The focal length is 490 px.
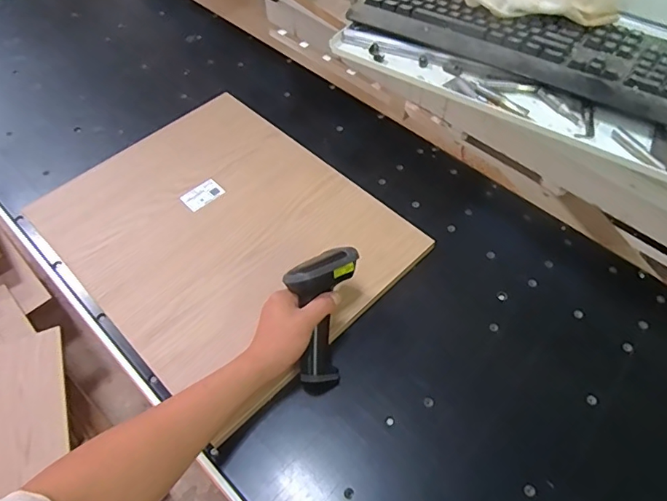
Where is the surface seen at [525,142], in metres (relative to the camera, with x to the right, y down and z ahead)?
(0.435, -0.245, 1.118)

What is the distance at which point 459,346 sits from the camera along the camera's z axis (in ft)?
2.127

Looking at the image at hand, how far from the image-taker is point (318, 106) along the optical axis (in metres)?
0.947

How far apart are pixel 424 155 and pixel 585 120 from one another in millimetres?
320

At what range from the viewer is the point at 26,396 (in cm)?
129.3

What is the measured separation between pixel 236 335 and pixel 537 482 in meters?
0.395

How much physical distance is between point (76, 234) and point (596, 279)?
777mm

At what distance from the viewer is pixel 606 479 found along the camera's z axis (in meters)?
0.558

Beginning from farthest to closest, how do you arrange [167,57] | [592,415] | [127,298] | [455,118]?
[455,118] > [167,57] > [127,298] > [592,415]

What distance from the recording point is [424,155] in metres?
0.862

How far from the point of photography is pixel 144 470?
0.450 meters

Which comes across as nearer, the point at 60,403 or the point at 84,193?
the point at 84,193

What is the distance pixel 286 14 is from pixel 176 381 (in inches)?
47.34

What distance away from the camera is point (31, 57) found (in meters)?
1.100

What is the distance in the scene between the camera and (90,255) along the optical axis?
73.3 centimetres

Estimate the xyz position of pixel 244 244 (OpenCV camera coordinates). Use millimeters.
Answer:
(-133, -9, 732)

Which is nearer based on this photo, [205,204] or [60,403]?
[205,204]

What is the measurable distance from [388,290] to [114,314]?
37.8 centimetres

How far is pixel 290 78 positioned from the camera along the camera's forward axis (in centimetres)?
100.9

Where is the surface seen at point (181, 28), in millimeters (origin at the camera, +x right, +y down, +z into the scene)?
(-344, -502, 1115)

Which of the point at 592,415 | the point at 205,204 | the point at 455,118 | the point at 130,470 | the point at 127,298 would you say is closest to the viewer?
the point at 130,470

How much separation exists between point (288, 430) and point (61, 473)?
249 mm
